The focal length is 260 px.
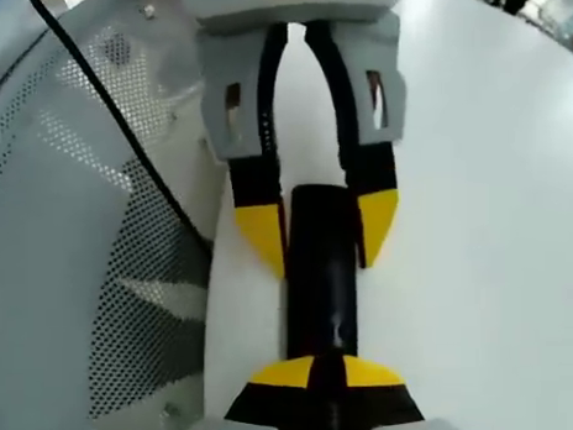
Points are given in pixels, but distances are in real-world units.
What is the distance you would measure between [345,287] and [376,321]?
0.097 feet

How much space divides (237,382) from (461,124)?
0.852 ft

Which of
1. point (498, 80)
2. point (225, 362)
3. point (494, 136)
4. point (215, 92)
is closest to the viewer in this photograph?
point (215, 92)

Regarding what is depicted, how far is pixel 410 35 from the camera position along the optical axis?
244mm

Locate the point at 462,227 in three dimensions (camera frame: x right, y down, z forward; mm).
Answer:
(118, 8, 147)

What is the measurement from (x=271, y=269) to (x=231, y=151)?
0.236 feet

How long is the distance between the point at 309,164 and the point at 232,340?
0.122m

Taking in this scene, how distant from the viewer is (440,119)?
0.184 m

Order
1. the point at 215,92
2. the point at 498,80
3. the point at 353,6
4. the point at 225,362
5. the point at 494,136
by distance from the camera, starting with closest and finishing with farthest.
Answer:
the point at 353,6 < the point at 215,92 < the point at 225,362 < the point at 494,136 < the point at 498,80

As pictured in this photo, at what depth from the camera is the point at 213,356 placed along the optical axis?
0.133 meters

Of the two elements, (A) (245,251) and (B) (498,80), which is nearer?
(A) (245,251)

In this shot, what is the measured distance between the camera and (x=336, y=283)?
13.0cm

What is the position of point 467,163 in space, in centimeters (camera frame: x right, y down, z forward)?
(13.9, -4.3, 16.5)

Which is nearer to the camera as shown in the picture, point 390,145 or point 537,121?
point 390,145

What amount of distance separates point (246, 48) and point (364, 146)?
0.222ft

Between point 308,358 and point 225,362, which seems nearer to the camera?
point 308,358

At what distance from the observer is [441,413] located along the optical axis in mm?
102

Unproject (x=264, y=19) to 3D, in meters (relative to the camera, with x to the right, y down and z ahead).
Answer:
(-0.011, -0.074, 0.078)

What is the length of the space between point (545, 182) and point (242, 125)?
0.260 metres

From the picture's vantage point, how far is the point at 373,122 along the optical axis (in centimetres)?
10.5

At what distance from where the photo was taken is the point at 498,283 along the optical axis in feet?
0.420

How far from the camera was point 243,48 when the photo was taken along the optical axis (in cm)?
9.1

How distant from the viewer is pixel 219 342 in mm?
136
